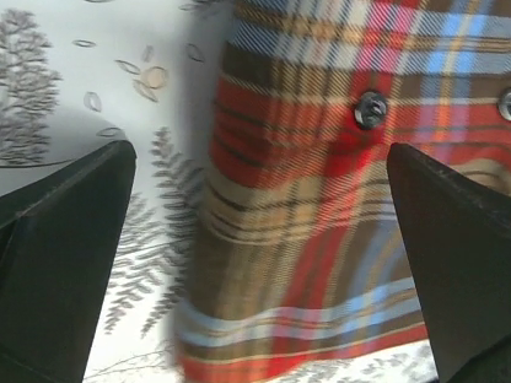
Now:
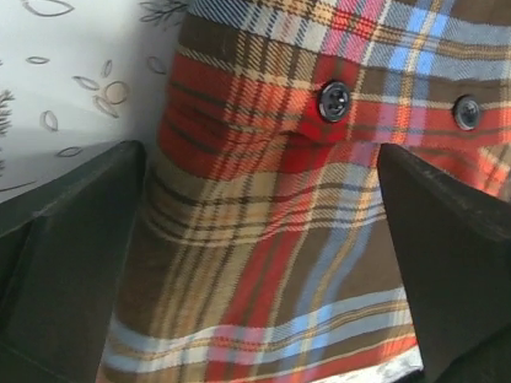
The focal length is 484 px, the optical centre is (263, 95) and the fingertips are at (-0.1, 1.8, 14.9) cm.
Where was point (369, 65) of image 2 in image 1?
[404, 73]
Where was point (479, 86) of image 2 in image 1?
out of view
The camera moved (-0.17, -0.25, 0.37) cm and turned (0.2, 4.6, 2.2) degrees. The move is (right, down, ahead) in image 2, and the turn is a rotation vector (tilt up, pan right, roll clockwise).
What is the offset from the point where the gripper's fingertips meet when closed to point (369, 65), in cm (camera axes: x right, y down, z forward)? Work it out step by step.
Same point in image 1: (404, 73)
Lens distortion: small
Without the rotation = (404, 73) rotated by (-0.2, -4.6, -2.2) degrees = (362, 71)
Disparity in x = 362 - 369 = -7 px, too small to triangulate
Depth ≈ 14.6 cm
Right of the camera = (x - centre x) × depth / focal length = (369 - 263) × 14.6 / 484 = 3.2 cm
Down from the camera = (y - centre y) × depth / focal length = (65 - 95) × 14.6 / 484 = -0.9 cm
From the fingertips = (right, down, depth) - fingertips = (3.2, -0.9, 14.6) - (-0.1, 1.8, 14.9) = (3.3, -2.7, -0.3) cm
Between the fingers? no
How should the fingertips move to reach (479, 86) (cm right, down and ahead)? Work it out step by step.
Same point in image 1: out of view, so can't triangulate
Depth ≈ 18.2 cm
Right of the camera = (x - centre x) × depth / focal length = (479 - 263) × 18.2 / 484 = 8.1 cm
Down from the camera = (y - centre y) × depth / focal length = (86 - 95) × 18.2 / 484 = -0.3 cm
From the fingertips = (right, down, depth) - fingertips = (8.1, -0.3, 18.2) - (-0.1, 1.8, 14.9) = (8.2, -2.1, 3.3) cm
Between the fingers? no
